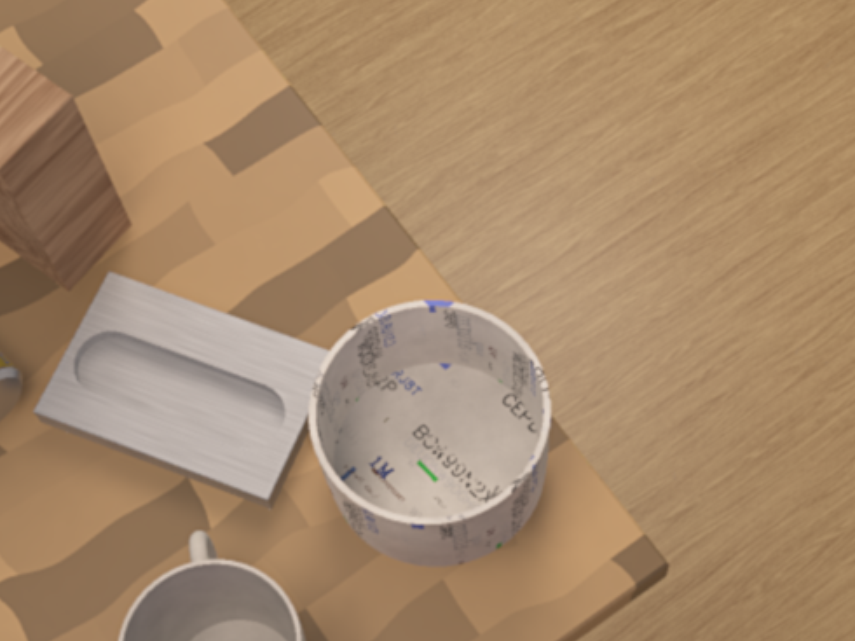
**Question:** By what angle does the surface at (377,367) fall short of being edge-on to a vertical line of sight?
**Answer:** 2 degrees

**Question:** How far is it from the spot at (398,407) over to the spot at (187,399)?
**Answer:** 5.2 in

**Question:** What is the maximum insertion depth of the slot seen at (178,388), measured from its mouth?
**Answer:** 0.4 in

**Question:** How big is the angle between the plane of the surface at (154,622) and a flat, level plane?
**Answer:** 86 degrees

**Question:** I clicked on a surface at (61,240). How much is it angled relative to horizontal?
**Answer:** 90 degrees

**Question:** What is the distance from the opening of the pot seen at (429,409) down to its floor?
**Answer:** 3.2 in

